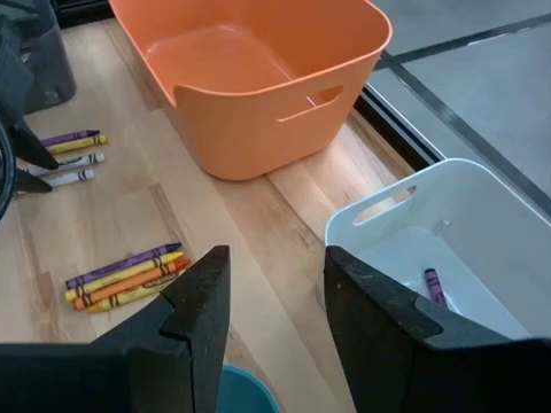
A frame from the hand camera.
Q1. The purple crayon at 168,248 vs. the white bin at 522,281: which is farther from the gripper fingertips?
A1. the white bin

Q2. Imagine someone sliding the teal bin at 245,395 over to the yellow crayon at 96,285. Right or left, in the image?
A2. left

Q3. i'm wondering: would 24mm forward take the fingertips past the teal bin at 245,395? True or false?
A3. false

